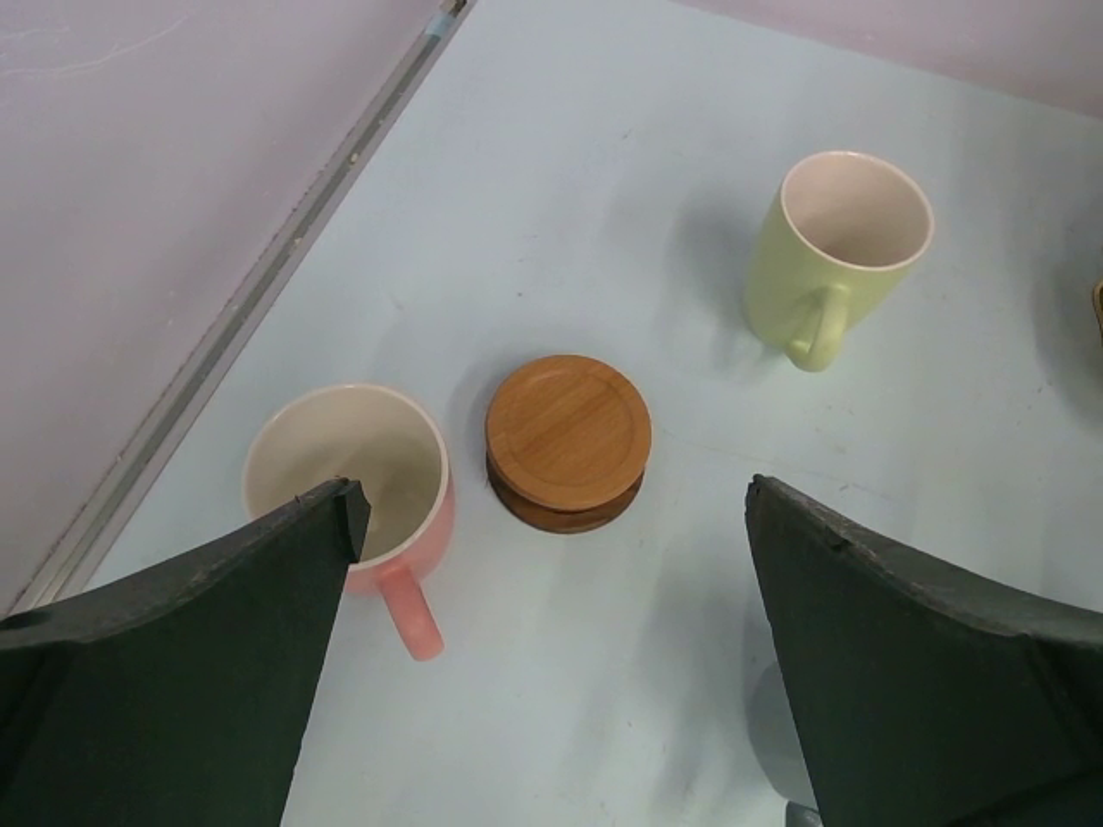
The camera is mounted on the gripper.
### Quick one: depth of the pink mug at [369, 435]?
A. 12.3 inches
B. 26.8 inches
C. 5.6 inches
A. 12.3 inches

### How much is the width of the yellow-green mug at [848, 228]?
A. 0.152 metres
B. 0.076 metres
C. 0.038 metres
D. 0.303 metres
B. 0.076 metres

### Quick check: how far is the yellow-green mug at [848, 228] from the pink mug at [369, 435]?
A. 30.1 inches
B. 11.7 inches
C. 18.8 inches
B. 11.7 inches

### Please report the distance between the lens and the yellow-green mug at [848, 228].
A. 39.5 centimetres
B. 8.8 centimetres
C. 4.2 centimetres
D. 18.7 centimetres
A. 39.5 centimetres

